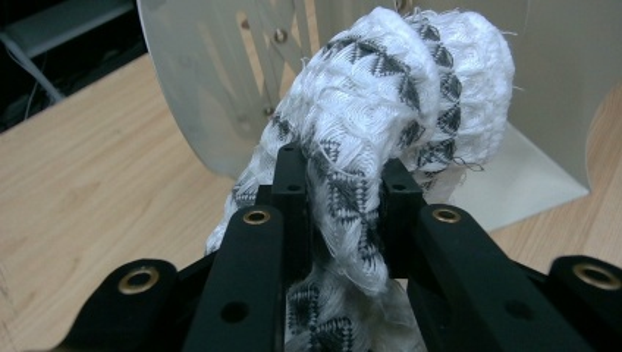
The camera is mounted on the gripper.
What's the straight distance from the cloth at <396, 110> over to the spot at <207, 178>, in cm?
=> roughly 21.4 cm
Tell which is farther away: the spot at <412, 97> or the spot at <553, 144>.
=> the spot at <553, 144>
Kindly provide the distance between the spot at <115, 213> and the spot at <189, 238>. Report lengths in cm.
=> roughly 7.7 cm
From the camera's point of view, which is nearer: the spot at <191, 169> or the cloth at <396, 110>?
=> the cloth at <396, 110>
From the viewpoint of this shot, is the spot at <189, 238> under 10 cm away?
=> no
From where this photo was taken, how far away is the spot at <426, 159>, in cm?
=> roughly 10.5 cm
